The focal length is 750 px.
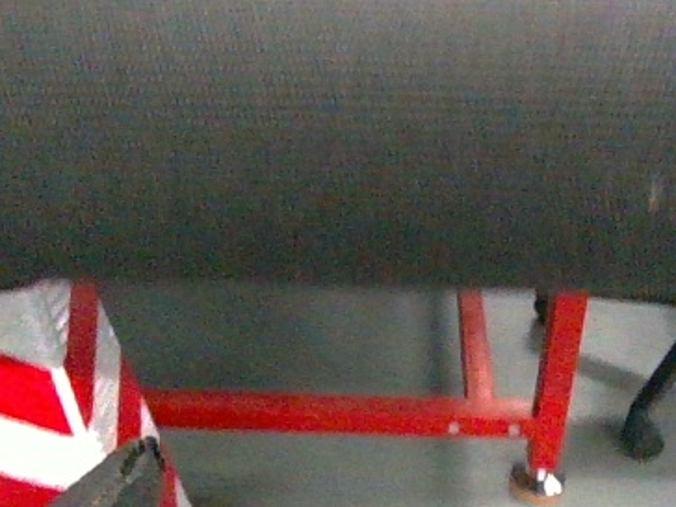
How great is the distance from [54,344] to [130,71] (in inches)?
19.67

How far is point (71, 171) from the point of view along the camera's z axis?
16.7 cm

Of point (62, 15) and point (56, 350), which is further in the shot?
point (56, 350)

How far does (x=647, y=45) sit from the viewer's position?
157mm

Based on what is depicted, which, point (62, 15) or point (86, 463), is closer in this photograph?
point (62, 15)

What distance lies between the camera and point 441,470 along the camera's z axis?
1.138 meters

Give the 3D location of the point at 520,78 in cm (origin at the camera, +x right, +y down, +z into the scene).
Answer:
(3.8, -3.6, 15.5)

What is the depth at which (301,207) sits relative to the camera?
162 mm

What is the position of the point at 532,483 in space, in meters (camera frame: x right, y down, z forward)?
(0.289, 0.344, 1.073)

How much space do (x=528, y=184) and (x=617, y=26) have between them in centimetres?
4.0

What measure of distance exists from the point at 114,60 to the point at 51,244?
0.044 meters

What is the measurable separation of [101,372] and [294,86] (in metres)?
0.590

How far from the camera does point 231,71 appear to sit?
0.161 metres

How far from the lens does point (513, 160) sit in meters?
0.155

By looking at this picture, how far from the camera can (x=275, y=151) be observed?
0.159 meters

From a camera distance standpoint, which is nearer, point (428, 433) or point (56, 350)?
point (56, 350)

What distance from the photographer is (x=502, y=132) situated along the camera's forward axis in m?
0.155

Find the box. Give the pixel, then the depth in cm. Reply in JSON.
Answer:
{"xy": [41, 454], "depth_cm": 64.2}
